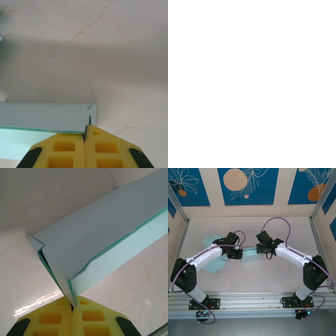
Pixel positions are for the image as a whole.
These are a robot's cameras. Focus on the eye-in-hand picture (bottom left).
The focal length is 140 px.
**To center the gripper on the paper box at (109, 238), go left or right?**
Easy: right.

